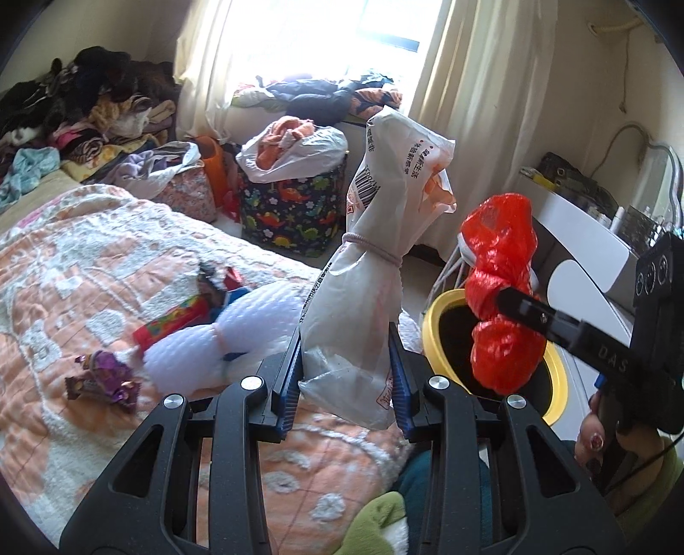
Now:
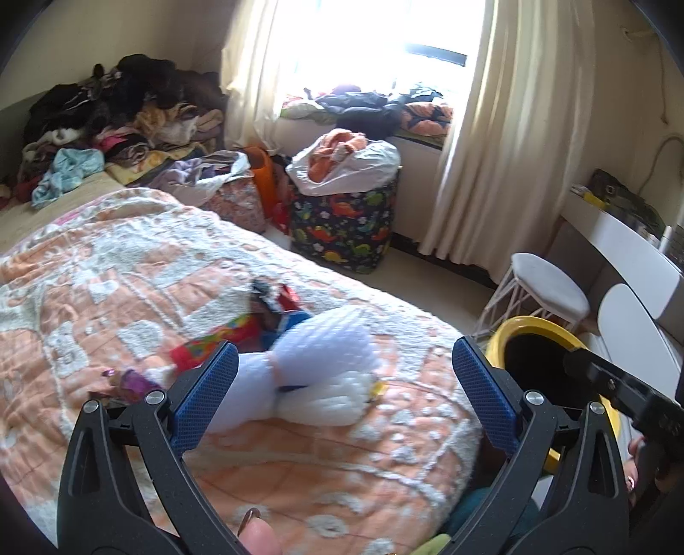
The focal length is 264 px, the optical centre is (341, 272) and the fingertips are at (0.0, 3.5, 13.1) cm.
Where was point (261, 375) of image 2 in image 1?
[208, 344]
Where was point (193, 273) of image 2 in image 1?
[148, 263]
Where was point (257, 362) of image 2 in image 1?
[204, 332]
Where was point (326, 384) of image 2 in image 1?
[264, 348]
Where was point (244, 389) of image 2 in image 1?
[194, 358]
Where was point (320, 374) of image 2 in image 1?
[258, 340]
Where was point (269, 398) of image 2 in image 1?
[217, 365]
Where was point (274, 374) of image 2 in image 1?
[219, 342]
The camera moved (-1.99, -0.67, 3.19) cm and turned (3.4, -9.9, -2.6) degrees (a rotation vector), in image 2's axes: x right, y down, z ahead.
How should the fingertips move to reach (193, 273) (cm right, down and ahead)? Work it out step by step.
Match in image 1: (148, 263)
Lens distortion: too large to triangulate
Estimated depth ≈ 31.1 cm
Right of the camera ≈ -19.7 cm
Down from the camera ≈ 0.2 cm
From the fingertips = (right, down, depth) - fingertips = (-19.7, 0.2, 31.1) - (0.0, 3.5, 13.1) = (-19.7, -3.3, 18.0) cm
Would the fingertips close on that exact spot? no
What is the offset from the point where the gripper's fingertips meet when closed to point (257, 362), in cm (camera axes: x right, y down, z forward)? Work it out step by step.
Match in image 1: (204, 332)
Lens distortion: large, but it mostly cancels out here
Corrected for the turn = (204, 332) rotated by (-3.4, 9.9, 2.6) degrees = (253, 339)
Disparity in y = 339 - 362 = -23 px
Pixels from centre = 339 - 272 = 67 px
Depth = (focal length · move down - pixels from centre · move ahead) / disparity = (264 · (-0.67) - 67 · 3.19) / (-23) = (-176.88 - 213.73) / (-23) = -390.61 / (-23) = 17.0 cm
Right of the camera ≈ -5.9 cm
Down from the camera ≈ 6.3 cm
From the fingertips = (right, down, depth) - fingertips = (-5.9, 6.3, 17.0) - (0.0, 3.5, 13.1) = (-5.9, 2.8, 3.9) cm
Would the fingertips close on that exact spot? no
